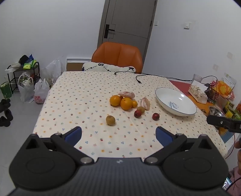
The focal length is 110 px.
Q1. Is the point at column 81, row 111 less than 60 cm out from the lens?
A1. yes

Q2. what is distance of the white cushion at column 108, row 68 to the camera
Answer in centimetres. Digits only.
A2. 94.9

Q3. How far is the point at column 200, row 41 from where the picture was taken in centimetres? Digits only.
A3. 81.9

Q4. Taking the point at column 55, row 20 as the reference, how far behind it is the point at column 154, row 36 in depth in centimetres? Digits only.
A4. 41.7

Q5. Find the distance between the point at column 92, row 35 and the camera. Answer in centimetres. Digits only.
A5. 150.2

